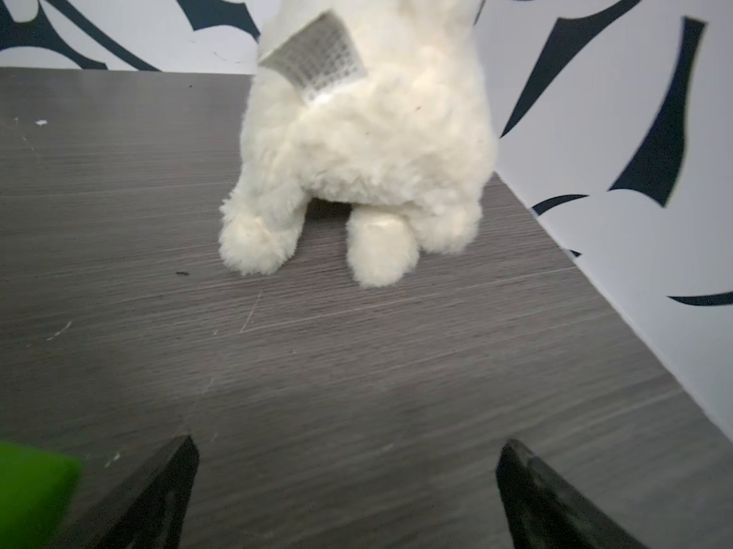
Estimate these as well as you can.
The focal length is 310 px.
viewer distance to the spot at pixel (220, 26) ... 34.7 cm
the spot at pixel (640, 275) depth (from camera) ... 29.7 cm
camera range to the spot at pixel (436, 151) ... 12.1 cm
